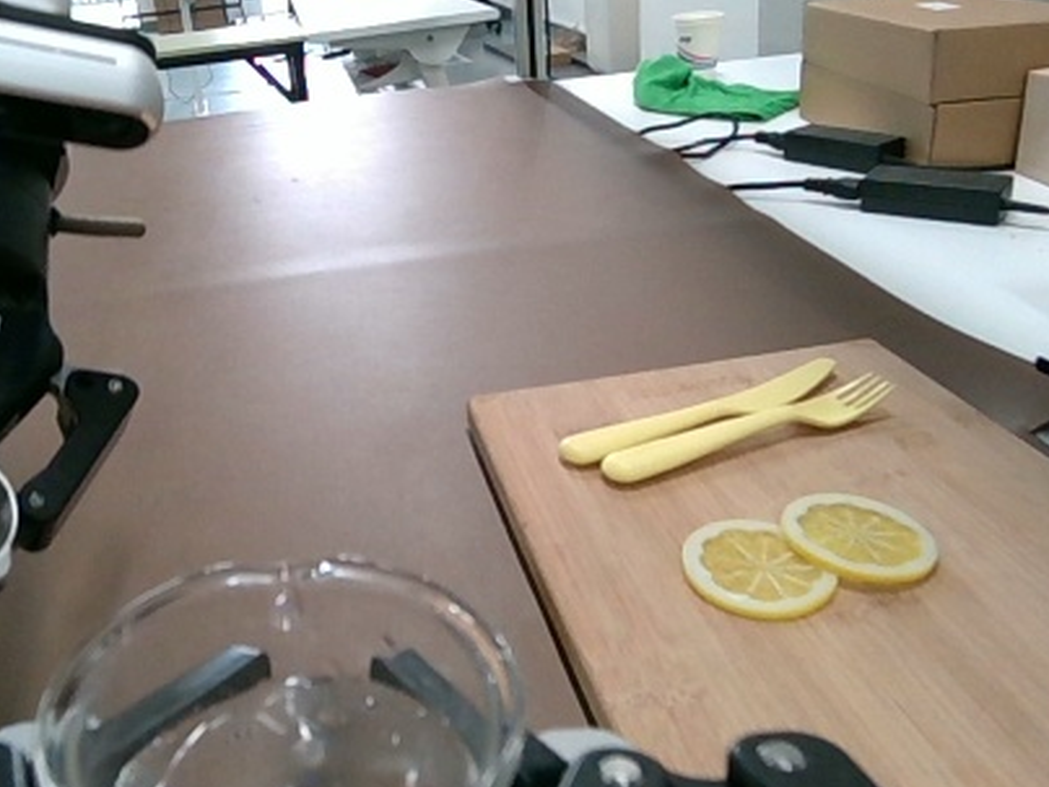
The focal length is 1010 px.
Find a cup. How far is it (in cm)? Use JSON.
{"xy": [284, 744], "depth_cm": 13.2}
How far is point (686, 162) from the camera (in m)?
1.033
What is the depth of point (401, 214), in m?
0.959
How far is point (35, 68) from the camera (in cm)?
26.9
